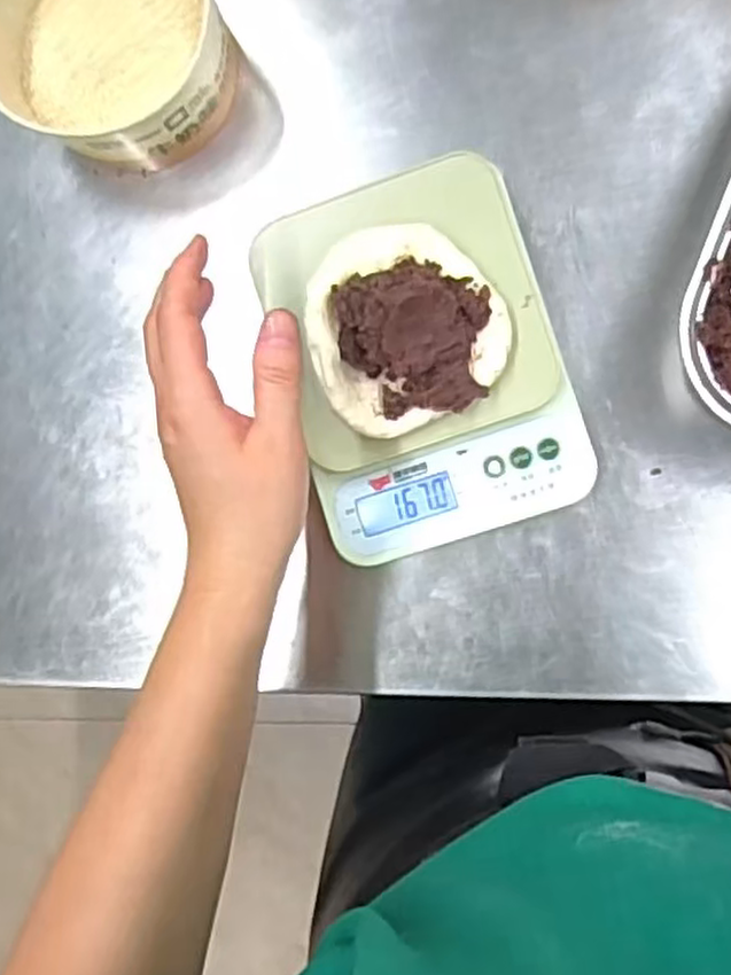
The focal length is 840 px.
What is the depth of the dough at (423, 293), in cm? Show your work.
Opposite edges: (396, 224), (396, 438)
Physical size ≈ 10.4 cm
Size in the image = 438 - 224 = 214 px
Depth = focal length · physical size / size in the image = 840 · 10.4 / 214 = 40.8 cm
